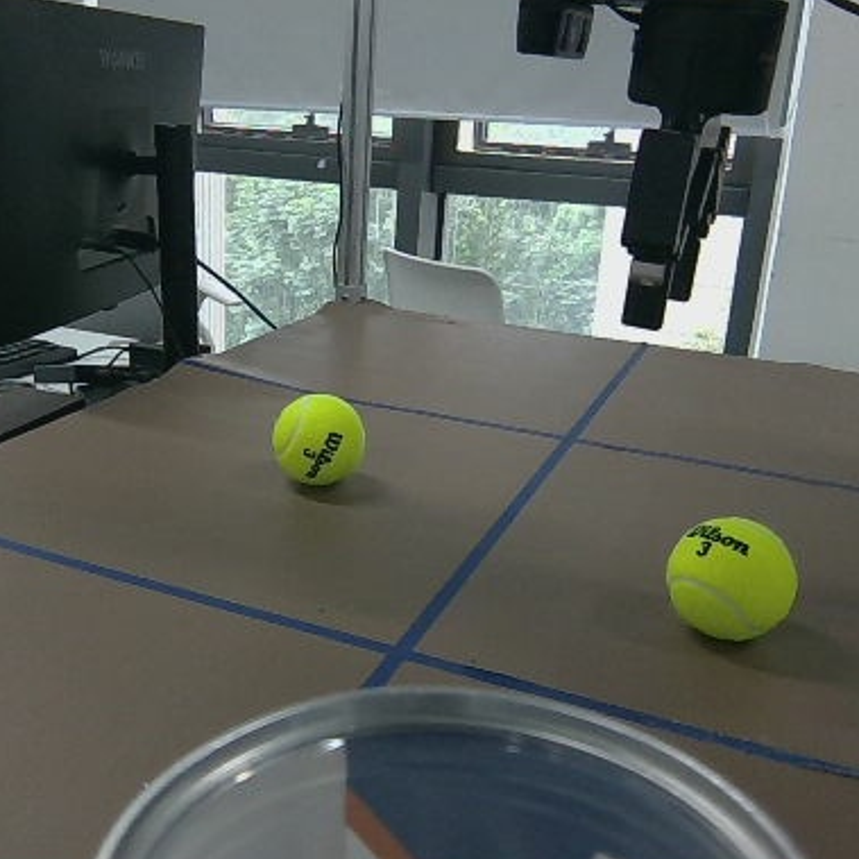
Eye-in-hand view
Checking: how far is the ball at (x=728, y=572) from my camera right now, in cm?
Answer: roughly 56.6 cm
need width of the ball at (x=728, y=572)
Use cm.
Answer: roughly 6.8 cm
